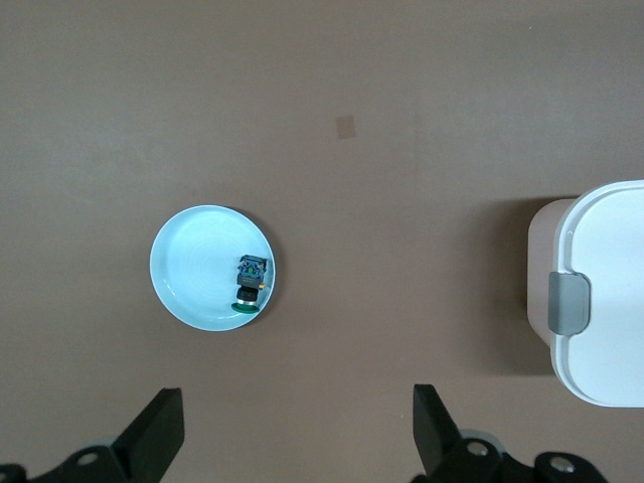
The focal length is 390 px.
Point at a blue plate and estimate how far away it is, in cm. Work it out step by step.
Position in the image: (202, 242)
Opposite edges: (150, 268), (275, 268)
Size in pixels = 275 - 150 = 125 px
Actual size ≈ 18.4 cm
Depth = focal length × actual size / size in pixels = 390 × 18.4 / 125 = 57.4 cm
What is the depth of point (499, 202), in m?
0.53
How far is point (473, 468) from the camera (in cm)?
9.6
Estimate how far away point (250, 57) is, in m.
0.53
